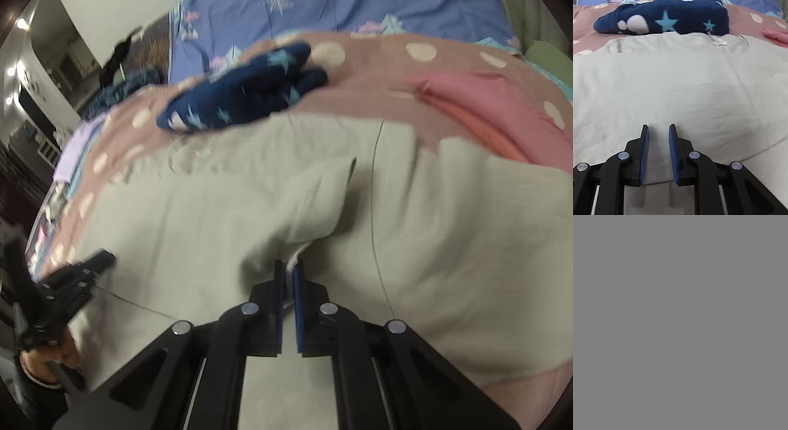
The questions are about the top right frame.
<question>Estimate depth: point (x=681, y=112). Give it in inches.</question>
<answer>5.6 inches.</answer>
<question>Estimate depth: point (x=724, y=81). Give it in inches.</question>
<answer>6.8 inches.</answer>
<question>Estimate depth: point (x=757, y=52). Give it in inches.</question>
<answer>8.8 inches.</answer>
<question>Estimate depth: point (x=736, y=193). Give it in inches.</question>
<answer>2.2 inches.</answer>
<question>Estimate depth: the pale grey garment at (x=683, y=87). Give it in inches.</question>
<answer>6.3 inches.</answer>
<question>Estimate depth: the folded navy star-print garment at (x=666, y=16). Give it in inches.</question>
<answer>10.5 inches.</answer>
